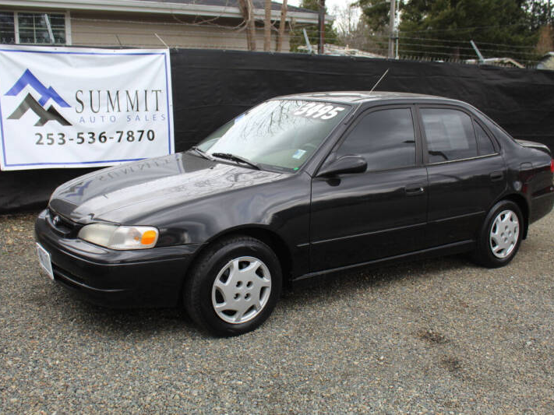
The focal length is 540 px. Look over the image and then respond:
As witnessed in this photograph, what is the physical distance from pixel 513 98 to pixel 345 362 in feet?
24.5

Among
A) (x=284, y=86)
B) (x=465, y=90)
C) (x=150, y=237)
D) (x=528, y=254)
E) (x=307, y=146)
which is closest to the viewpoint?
(x=150, y=237)

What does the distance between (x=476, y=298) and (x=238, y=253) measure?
207 cm

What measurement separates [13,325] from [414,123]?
3349mm

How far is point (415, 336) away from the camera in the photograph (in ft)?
11.8

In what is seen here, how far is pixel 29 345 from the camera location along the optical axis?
3271 mm

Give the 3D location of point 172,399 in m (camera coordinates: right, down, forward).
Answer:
(-0.55, 1.00, 2.79)

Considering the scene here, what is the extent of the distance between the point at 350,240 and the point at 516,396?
1.47 meters

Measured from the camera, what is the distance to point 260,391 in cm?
291

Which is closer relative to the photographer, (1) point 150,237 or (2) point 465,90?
(1) point 150,237

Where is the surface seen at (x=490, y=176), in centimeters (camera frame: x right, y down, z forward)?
(186, -27, 472)

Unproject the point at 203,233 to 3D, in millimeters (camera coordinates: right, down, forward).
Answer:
(-448, 162, 3267)

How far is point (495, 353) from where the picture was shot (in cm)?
342

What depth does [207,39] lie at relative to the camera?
42.0ft

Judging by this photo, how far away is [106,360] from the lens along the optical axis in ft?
10.3

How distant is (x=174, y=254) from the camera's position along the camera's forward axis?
320 cm

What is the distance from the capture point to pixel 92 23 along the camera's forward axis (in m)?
12.0

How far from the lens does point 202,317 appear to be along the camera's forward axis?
131 inches

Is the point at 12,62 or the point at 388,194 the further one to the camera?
the point at 12,62

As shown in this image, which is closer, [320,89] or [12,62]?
[12,62]

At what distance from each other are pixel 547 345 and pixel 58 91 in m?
5.34

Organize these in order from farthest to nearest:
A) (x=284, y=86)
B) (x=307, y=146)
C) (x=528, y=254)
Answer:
(x=284, y=86) → (x=528, y=254) → (x=307, y=146)

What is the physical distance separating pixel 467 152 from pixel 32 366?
147 inches
